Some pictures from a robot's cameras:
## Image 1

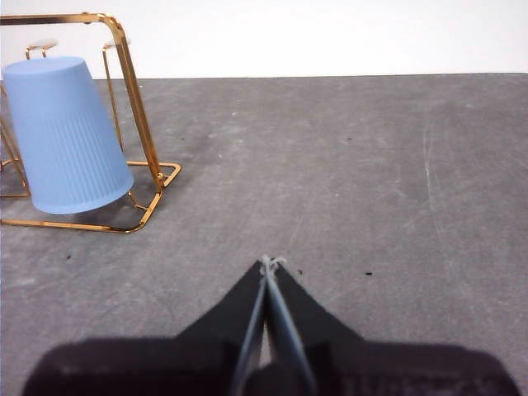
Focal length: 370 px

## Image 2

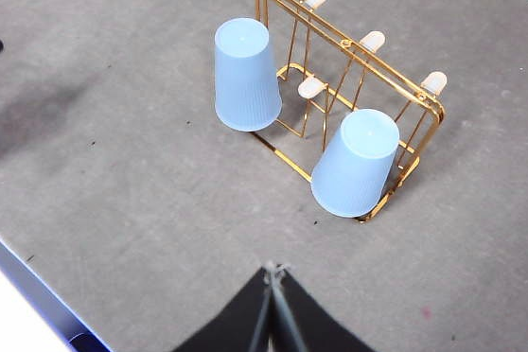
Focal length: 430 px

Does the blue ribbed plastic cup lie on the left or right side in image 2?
right

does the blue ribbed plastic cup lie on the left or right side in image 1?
left

